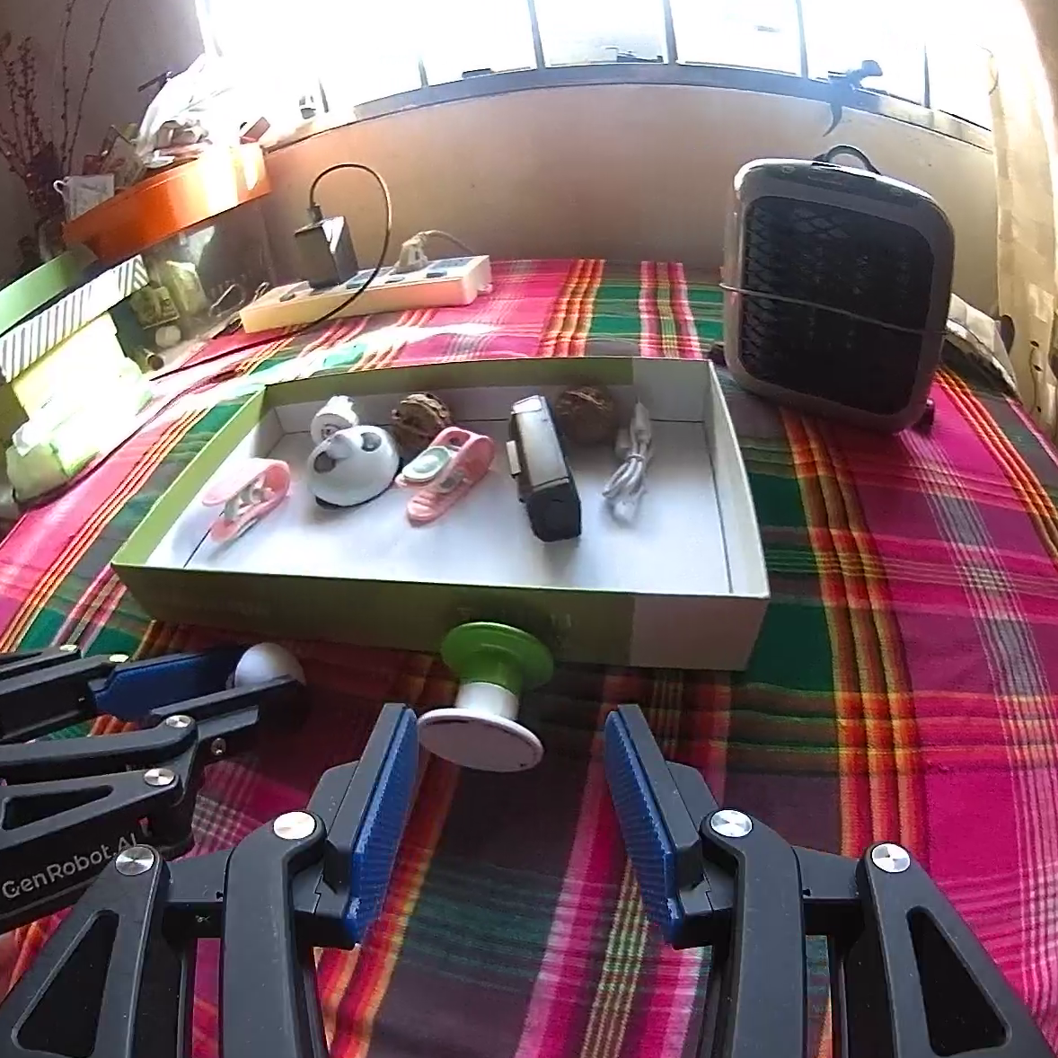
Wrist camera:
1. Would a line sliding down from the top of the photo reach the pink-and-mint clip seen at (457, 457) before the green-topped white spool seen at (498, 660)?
Yes.
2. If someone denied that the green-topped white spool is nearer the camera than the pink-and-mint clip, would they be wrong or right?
Wrong.
